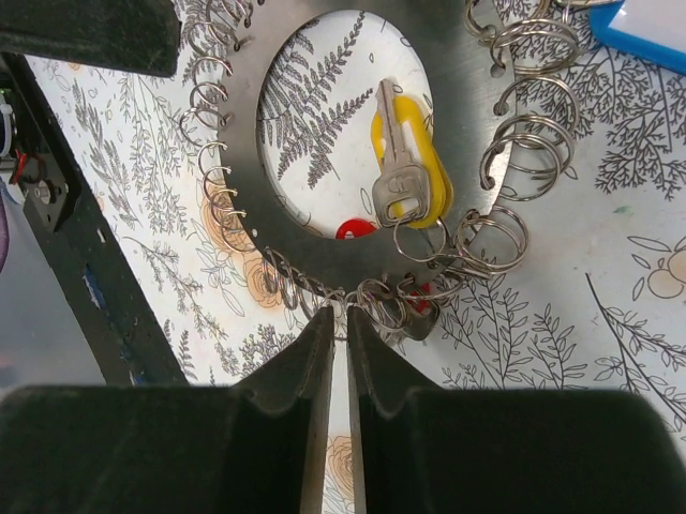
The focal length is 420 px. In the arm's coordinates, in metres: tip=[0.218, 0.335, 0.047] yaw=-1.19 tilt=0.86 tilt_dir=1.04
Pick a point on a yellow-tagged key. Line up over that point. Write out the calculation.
Yellow-tagged key: pixel (408, 112)
Where the gripper would land: (377, 297)
Gap right in the image ≈ 0.012 m
Gap up in the image ≈ 0.070 m
Image right, in the arm's axes = (cos(yaw), sin(yaw)) = (cos(-1.19), sin(-1.19)) = (0.372, -0.928)
Image up, in the arm's axes = (-sin(yaw), cos(yaw)) = (0.928, 0.372)
Move = gap right × image right + gap up × image up = 0.012 × (0.372, -0.928) + 0.070 × (0.928, 0.372) = (0.069, 0.015) m
New position = tip + move = (0.218, 0.335) + (0.069, 0.015) = (0.287, 0.350) m
Length of the move = √(0.069² + 0.015²) = 0.071 m
Lined up before the move (within 0.02 m)? 0.071 ≥ 0.02, so no
